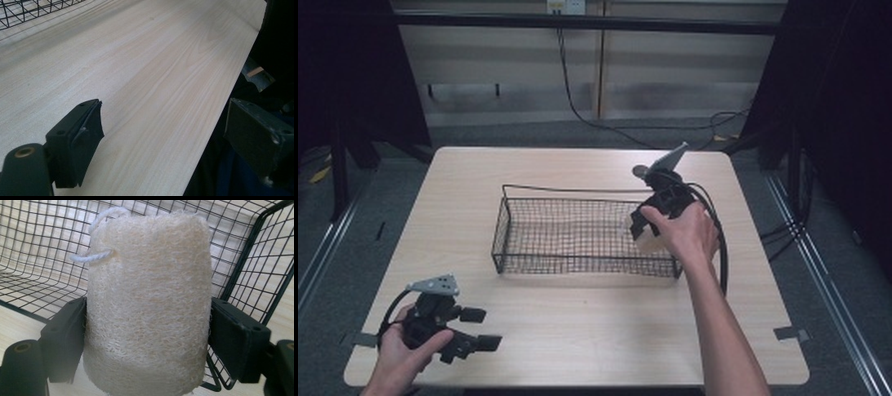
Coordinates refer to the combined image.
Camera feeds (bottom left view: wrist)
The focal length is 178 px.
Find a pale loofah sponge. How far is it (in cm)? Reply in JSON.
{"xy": [149, 306], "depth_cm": 6.8}
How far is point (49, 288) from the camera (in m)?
0.230
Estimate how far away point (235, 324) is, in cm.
7.1
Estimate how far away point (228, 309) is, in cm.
8.1
